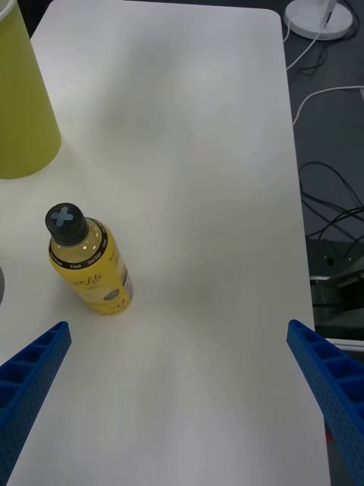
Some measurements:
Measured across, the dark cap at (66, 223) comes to 0.029 metres.
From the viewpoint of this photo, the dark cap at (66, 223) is 0.238 metres away.
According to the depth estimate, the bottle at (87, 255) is 0.267 metres from the camera.
